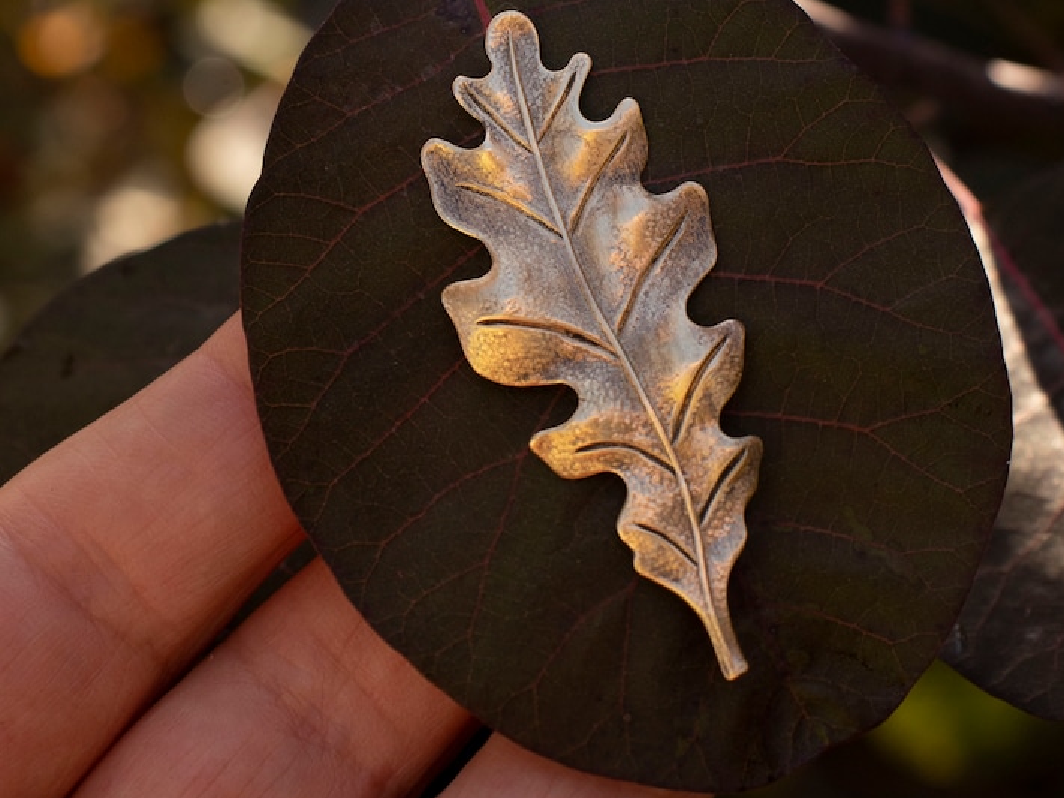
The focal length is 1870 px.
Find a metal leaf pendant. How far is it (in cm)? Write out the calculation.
Location: (602, 316)
Endpoints: (490, 27), (741, 669)
Apparent size = √((741 - 490)² + (669 - 27)²) = 689 px
True size ≈ 5.1 cm
Depth = focal length × true size / apparent size = 1870 × 5.1 / 689 = 13.8 cm
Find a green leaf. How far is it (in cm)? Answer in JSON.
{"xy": [786, 274], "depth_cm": 14.0}
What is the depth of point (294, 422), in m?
0.14
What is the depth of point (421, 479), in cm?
13.7
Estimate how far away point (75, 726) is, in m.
0.16
